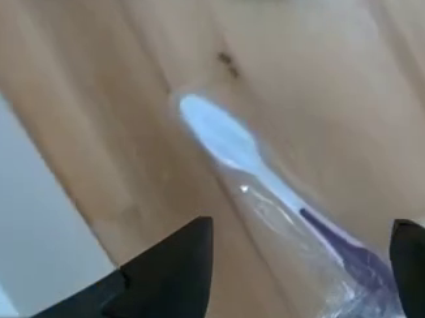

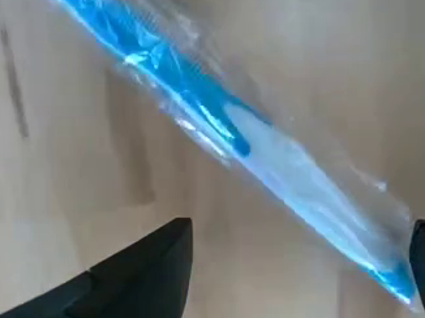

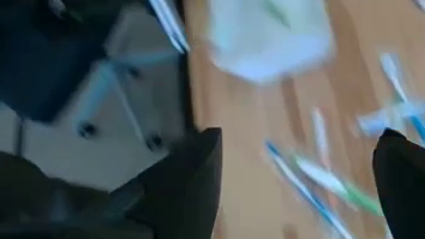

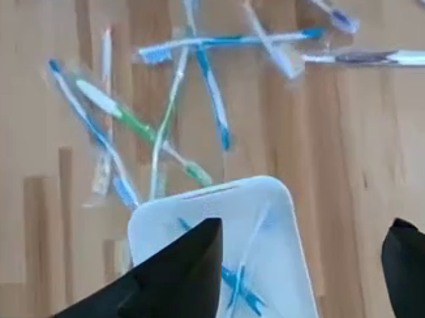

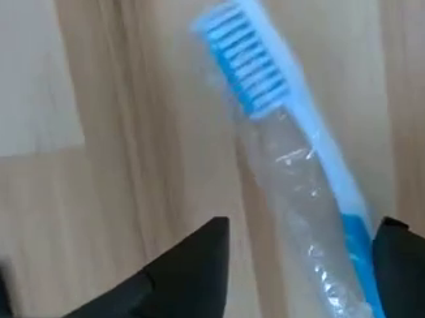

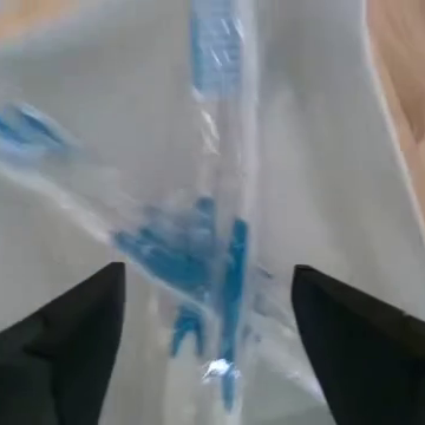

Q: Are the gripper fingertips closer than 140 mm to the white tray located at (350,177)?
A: yes
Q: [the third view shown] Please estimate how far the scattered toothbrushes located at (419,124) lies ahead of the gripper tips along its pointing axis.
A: Something like 262 mm.
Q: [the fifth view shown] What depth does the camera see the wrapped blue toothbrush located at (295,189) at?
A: It's 120 mm away.
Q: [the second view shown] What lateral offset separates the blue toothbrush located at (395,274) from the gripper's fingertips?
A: 27 mm to the right to line up with the blue toothbrush located at (395,274).
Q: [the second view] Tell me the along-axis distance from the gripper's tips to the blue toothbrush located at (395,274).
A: About 5 mm.
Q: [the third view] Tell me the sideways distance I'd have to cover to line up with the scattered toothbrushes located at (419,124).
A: Approximately 151 mm to the right.
